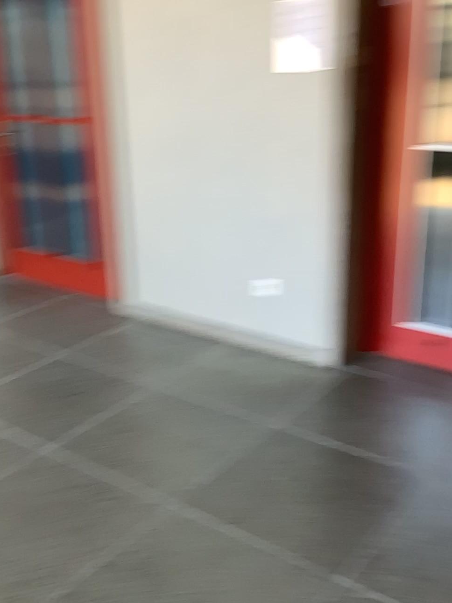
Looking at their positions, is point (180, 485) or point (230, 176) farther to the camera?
point (230, 176)

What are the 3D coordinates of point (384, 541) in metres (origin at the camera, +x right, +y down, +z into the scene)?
(0.52, 0.78, 2.45)

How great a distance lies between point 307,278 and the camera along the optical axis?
378 cm

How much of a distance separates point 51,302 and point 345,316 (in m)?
1.88

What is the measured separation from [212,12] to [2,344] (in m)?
2.06

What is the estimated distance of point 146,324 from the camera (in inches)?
168

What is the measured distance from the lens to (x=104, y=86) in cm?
394

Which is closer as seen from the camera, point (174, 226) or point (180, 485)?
point (180, 485)

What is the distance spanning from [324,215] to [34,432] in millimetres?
1712

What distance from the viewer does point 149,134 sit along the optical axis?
3.86 m

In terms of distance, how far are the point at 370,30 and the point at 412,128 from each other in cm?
47

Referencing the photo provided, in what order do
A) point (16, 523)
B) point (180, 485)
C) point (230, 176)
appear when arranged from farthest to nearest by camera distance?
point (230, 176) → point (180, 485) → point (16, 523)

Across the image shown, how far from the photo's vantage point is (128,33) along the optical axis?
3721 millimetres

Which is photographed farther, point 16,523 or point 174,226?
point 174,226

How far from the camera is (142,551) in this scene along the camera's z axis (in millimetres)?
2420

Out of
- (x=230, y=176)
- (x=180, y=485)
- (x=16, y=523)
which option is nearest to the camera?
(x=16, y=523)

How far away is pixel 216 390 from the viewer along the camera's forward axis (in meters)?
3.50

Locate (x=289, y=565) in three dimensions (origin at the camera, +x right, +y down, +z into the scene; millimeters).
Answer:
(200, 828, 2346)

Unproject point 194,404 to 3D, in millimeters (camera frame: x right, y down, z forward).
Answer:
(-140, 468, 3382)

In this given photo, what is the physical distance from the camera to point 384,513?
2592 millimetres

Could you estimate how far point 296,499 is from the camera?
2680 mm

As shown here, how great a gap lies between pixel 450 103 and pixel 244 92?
98 cm

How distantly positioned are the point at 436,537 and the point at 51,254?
303 centimetres
